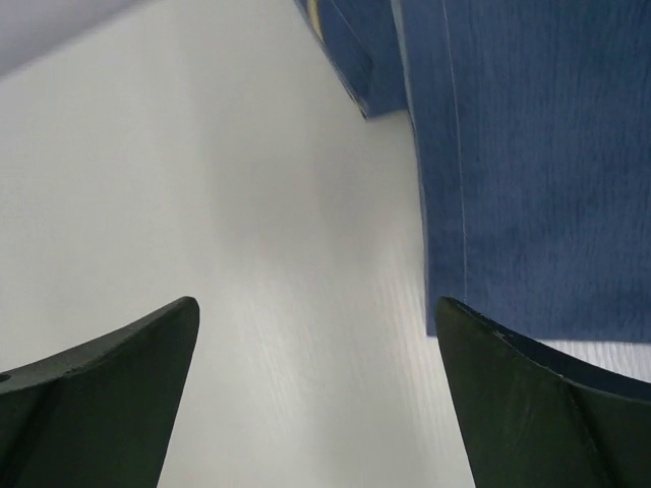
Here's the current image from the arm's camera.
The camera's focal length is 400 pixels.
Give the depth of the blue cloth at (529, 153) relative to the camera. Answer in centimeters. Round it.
Approximately 19 cm.
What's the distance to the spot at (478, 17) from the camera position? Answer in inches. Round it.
Approximately 7 in.
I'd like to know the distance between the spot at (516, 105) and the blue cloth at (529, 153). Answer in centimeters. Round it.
Approximately 2 cm.
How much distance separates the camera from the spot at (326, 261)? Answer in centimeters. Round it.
Approximately 25 cm.
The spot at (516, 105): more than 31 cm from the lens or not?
No.
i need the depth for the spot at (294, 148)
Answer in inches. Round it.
Approximately 9 in.
